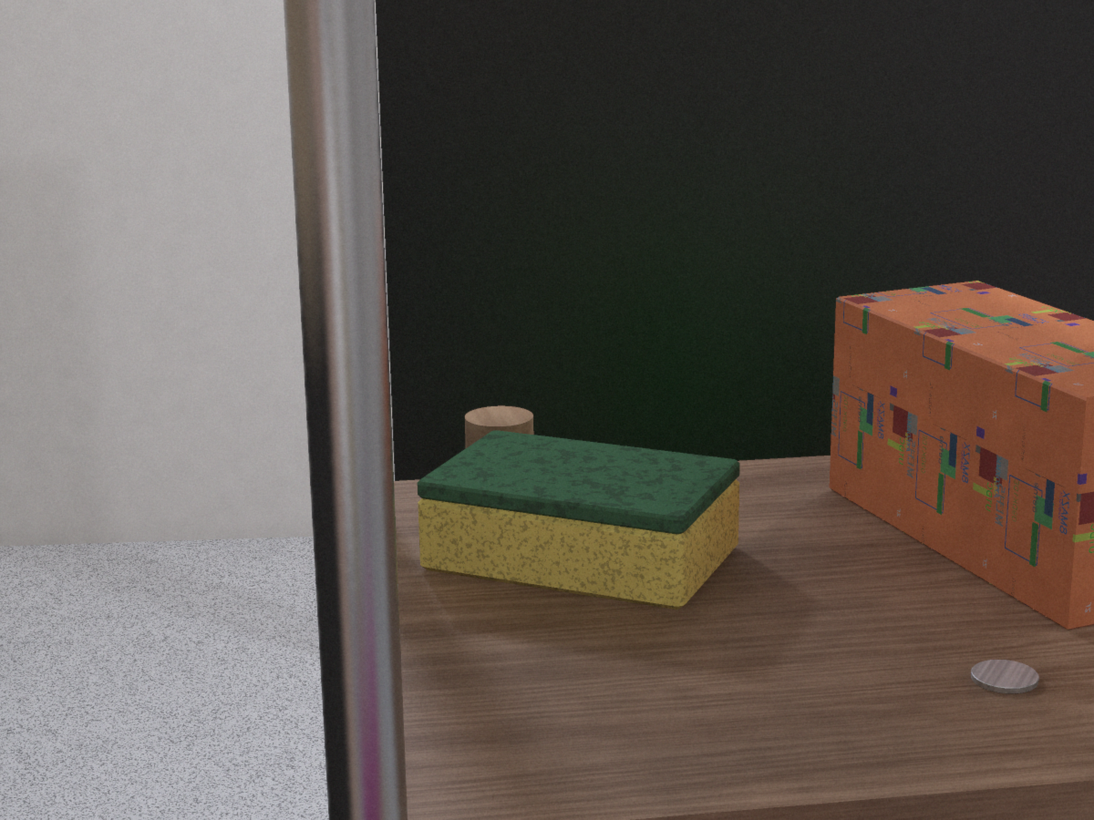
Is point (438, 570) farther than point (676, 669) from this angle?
Yes

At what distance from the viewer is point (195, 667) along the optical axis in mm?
3179

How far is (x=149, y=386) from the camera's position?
3671 mm

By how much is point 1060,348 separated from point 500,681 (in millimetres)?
215

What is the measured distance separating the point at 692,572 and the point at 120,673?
2741 mm

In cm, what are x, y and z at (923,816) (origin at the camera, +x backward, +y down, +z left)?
(-45.7, 10.5, -9.7)

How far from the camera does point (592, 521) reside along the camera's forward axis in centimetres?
57.0

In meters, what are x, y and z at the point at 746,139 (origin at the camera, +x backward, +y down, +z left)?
(-1.229, -0.187, -0.138)

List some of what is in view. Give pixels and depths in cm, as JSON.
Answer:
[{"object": "sponge", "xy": [581, 517], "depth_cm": 57.0}, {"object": "box", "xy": [973, 434], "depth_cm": 58.2}]

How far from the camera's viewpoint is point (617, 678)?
0.521m

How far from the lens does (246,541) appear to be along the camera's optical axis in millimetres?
3764

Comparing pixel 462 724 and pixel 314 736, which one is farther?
pixel 314 736

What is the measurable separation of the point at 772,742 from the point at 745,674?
4.2 centimetres

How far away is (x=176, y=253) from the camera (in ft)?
11.786

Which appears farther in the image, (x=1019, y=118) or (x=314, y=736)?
(x=314, y=736)

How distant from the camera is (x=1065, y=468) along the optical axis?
0.540 meters

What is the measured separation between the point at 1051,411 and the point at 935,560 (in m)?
0.084

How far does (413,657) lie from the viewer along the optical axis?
0.537 meters
